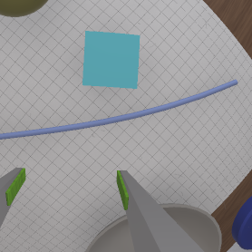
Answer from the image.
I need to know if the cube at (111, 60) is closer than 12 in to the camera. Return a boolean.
true
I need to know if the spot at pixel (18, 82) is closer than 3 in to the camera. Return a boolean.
false
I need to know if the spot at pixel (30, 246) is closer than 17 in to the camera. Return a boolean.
true
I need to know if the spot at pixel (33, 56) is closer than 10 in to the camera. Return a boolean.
true
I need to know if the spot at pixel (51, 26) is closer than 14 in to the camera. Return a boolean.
true
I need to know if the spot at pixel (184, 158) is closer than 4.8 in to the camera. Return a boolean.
false
